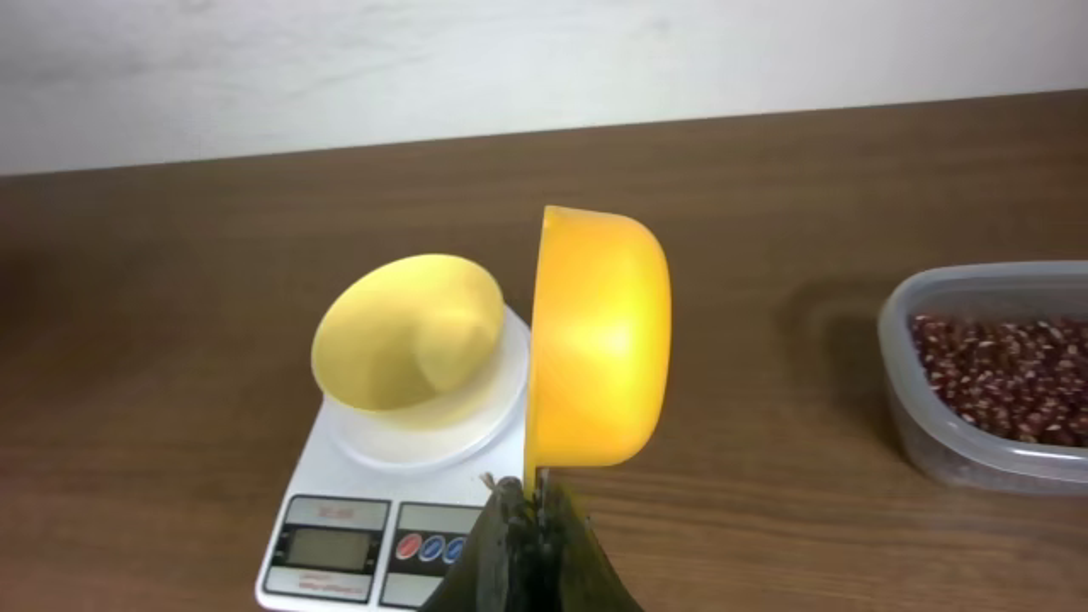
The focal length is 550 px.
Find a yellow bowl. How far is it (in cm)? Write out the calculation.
Position in the image: (602, 303)
Endpoints: (594, 465), (607, 215)
Span in the image = √((607 − 594)² + (465 − 215)²) = 250 px
Physical span ≈ 4.5 cm
Distance from the camera = focal length × physical span / span in the image = 550 × 4.5 / 250 = 9.9 cm
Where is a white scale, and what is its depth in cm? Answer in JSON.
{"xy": [386, 493], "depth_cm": 33.3}
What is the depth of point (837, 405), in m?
0.34
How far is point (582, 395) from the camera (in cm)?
9.2
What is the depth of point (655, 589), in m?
0.29
